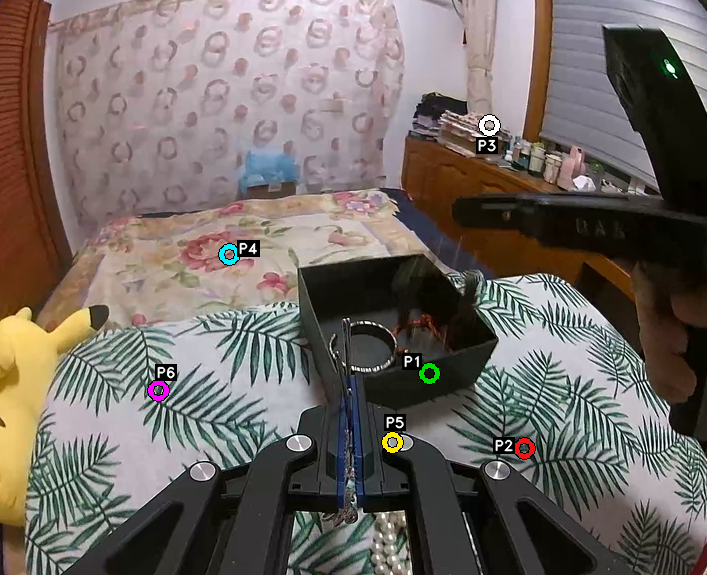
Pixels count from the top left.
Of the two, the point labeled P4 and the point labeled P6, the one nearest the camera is the point labeled P6.
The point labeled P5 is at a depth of 8.0 centimetres.
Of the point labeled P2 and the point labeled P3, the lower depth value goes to the point labeled P2.
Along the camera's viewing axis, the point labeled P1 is 20.2 centimetres out.
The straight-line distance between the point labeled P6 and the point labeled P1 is 21.9 centimetres.
